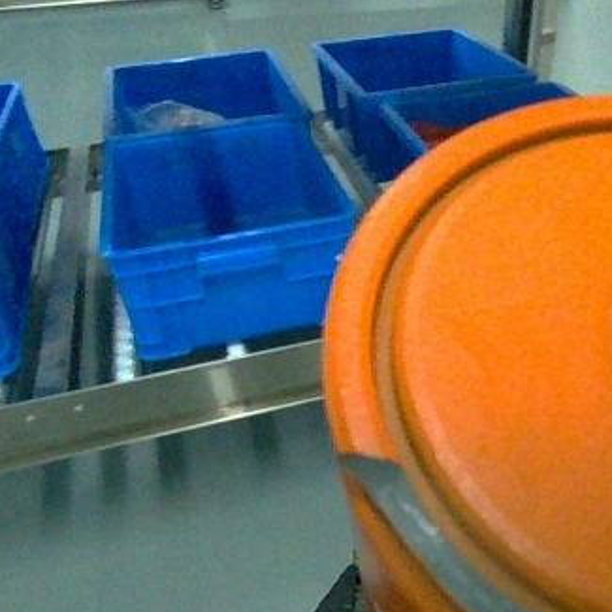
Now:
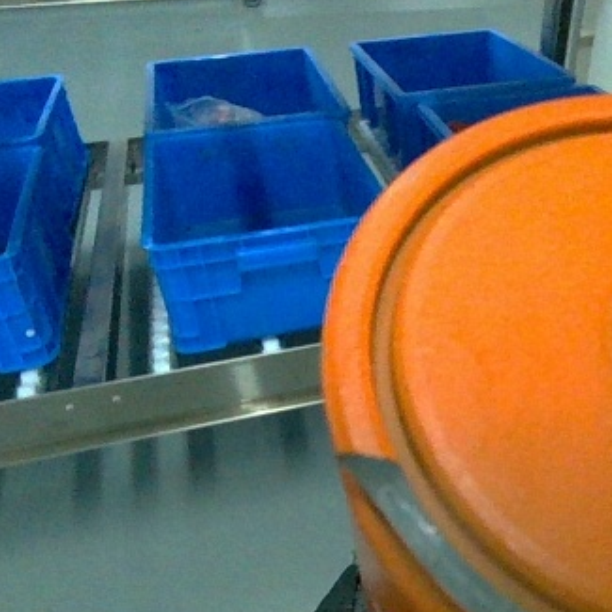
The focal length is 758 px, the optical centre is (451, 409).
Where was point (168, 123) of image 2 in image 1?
[129, 128]
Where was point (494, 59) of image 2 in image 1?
[457, 58]
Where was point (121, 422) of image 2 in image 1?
[85, 432]
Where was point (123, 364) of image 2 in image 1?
[85, 373]
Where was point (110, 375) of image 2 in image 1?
[72, 385]
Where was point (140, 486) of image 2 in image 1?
[108, 495]
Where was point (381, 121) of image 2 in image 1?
[345, 122]
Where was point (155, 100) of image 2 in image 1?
[115, 106]
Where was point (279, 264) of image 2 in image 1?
[241, 268]
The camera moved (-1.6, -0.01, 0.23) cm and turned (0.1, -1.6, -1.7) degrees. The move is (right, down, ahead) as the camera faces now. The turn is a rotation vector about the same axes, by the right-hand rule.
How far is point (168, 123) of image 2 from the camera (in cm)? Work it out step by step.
In image 1: (129, 128)
Lens distortion: small
Without the rotation = (129, 128) rotated by (-0.1, 1.6, 1.7) degrees = (162, 124)
Parallax in x = 162 - 168 = -6 px, too small to triangulate
Depth by eye ≈ 143.1 cm
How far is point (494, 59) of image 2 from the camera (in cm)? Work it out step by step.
In image 1: (457, 58)
Lens distortion: small
Without the rotation = (457, 58) rotated by (-0.1, 1.6, 1.7) degrees = (489, 60)
Parallax in x = 489 - 494 = -5 px, too small to triangulate
Depth by eye ≈ 171.7 cm
